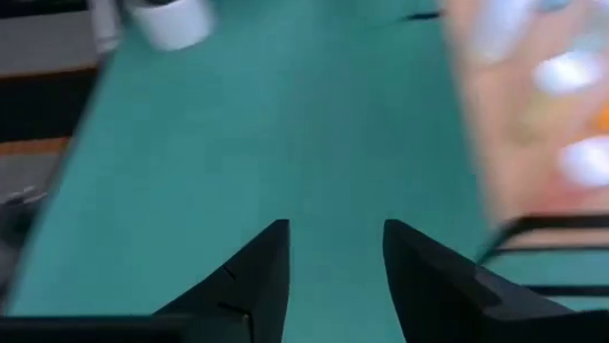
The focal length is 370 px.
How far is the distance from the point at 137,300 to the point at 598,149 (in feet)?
1.372

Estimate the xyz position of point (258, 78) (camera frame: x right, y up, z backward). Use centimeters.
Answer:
(-6.6, 13.1, -52.7)

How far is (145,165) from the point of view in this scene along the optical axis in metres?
0.479

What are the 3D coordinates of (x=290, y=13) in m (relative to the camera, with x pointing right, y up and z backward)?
(-0.021, 0.249, -0.584)

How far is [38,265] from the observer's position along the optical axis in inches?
16.84

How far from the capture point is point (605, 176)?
0.187 m

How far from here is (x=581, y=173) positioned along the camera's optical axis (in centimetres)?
19.1

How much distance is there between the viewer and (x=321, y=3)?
23.06 inches

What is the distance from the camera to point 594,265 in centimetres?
35.2

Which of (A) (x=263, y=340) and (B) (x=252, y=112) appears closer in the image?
(A) (x=263, y=340)

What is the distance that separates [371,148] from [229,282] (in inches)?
15.60

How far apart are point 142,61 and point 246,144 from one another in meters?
0.243

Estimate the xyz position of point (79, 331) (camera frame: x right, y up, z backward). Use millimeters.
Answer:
(-21, -15, -34)

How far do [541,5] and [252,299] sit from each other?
38.8 centimetres

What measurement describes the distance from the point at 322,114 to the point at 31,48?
1.910ft

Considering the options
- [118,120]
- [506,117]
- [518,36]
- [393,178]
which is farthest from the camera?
[118,120]

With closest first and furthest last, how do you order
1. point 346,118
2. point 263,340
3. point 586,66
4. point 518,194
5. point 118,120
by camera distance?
point 263,340 → point 586,66 → point 518,194 → point 346,118 → point 118,120

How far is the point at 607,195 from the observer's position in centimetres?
23.9

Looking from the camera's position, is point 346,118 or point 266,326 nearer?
point 266,326

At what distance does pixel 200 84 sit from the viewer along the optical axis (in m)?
0.536

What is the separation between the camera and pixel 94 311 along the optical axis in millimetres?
393

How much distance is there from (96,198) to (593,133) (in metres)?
0.515

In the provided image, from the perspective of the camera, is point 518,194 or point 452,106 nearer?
point 518,194
